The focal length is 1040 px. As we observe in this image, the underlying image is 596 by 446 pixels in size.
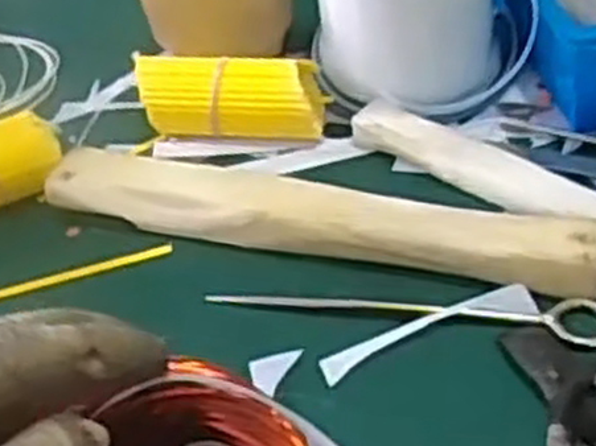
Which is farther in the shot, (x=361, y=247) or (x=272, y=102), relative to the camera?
(x=272, y=102)

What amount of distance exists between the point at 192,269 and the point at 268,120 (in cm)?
12.5

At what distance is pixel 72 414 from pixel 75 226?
15.13 inches

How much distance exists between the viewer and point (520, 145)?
2.182 feet

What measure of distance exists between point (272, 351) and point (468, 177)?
16.4 centimetres

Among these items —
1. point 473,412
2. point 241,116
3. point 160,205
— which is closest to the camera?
point 473,412

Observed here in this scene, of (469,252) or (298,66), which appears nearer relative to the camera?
(469,252)

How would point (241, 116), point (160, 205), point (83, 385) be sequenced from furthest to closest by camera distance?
point (241, 116) > point (160, 205) > point (83, 385)

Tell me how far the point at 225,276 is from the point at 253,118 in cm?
12.9

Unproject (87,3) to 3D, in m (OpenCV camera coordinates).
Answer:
(-0.182, -0.191, 0.910)

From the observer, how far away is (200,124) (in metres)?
0.69

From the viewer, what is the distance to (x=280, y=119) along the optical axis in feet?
2.24

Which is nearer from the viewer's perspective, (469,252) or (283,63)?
(469,252)

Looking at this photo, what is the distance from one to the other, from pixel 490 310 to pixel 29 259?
28.0cm

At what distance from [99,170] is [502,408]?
28.7cm

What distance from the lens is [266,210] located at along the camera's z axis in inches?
23.60

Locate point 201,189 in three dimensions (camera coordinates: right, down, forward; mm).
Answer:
(-57, -20, 622)

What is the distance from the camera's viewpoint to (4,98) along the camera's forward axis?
76.5 centimetres

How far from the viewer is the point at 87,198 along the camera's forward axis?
63.5 cm

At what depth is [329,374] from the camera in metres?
0.54

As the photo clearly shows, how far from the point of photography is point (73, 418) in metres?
0.28

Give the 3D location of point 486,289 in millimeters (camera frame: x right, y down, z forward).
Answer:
(103, 36, 564)

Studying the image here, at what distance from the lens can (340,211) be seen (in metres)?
0.59
